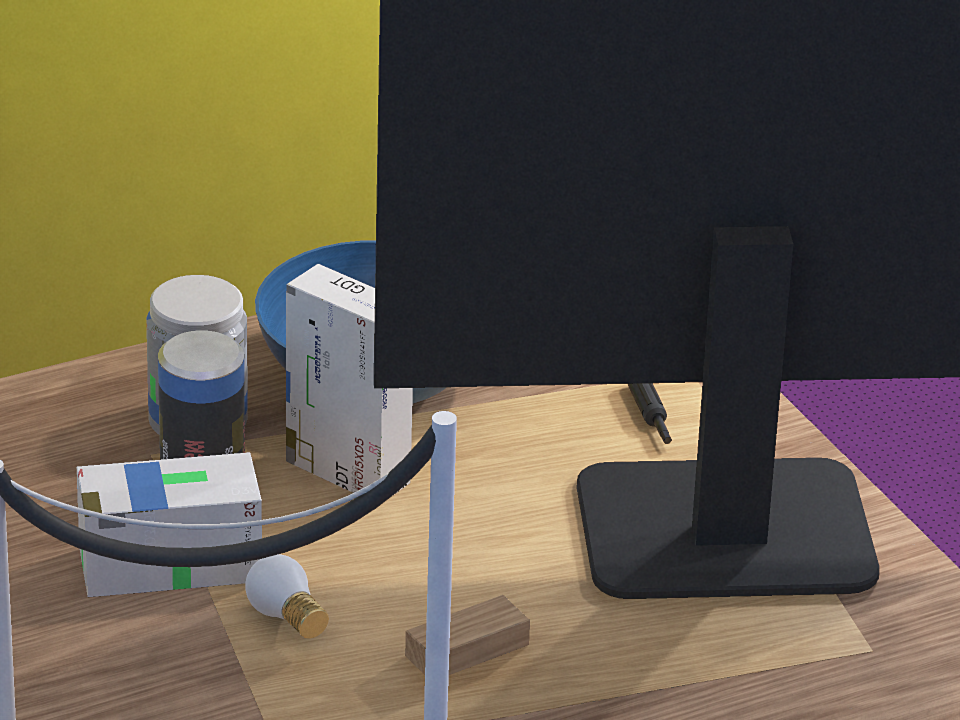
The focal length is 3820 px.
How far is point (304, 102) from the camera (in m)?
3.40
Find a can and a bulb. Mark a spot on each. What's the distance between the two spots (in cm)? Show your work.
Can: pixel (201, 396), depth ≈ 290.4 cm
Bulb: pixel (285, 594), depth ≈ 281.1 cm
Difference across the image ≈ 16.0 cm
Depth difference = 290.4 - 281.1 = 9.3 cm
Total distance = √(difference across the image² + depth difference²) = √(16.0² + 9.3²) = 18.5 cm
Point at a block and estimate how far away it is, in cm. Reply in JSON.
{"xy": [475, 635], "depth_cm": 279.3}
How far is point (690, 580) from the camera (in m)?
2.88
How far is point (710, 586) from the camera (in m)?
2.88
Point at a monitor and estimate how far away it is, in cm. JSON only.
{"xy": [676, 245], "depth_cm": 279.9}
